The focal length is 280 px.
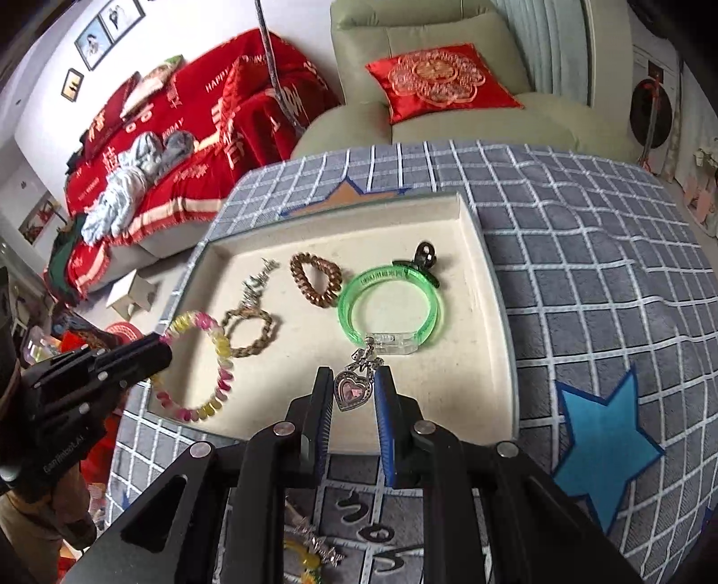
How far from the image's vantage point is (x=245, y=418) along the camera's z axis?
7.83 inches

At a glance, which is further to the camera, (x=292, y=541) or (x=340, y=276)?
(x=340, y=276)

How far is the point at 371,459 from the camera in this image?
0.534 ft

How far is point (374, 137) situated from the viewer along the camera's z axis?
0.58 meters

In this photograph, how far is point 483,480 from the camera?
2.45 inches

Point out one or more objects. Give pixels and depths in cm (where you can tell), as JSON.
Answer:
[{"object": "clear clasp", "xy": [395, 343]}, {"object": "pink stone", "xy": [353, 392], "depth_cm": 12.7}, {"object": "shallow cream-lined jewellery tray", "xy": [487, 270], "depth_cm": 17.9}, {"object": "small coppery chain bracelet", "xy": [314, 281]}, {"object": "grey checked tablecloth", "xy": [584, 279], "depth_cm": 17.9}, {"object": "silver charm", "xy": [255, 287], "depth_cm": 27.0}]

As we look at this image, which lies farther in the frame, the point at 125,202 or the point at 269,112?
the point at 125,202

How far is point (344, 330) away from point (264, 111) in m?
0.81

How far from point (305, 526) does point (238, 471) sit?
0.423 feet

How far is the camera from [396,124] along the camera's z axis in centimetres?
65.4

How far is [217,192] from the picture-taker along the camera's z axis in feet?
2.87

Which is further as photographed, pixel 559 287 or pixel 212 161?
pixel 212 161

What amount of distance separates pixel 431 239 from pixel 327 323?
0.12m

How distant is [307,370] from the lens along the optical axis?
208 mm

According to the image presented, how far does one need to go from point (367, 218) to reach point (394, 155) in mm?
166

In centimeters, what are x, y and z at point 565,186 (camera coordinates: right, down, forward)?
(26.1, -14.6, 23.7)

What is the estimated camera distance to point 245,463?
2.48 inches

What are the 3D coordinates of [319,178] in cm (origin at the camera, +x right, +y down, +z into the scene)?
(-4.7, -18.6, 36.8)
